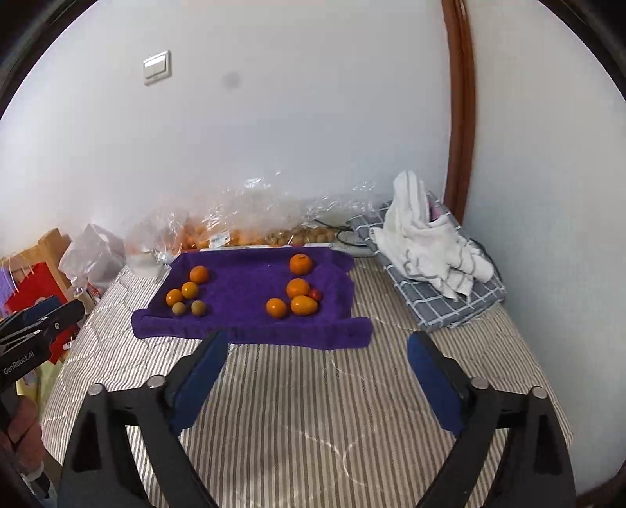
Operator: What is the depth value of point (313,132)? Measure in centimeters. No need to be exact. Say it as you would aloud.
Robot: fifty-two centimetres
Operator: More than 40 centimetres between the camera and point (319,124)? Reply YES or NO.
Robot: YES
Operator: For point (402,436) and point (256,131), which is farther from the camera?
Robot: point (256,131)
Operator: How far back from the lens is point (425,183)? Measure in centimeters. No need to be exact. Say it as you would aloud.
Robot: sixty-one centimetres
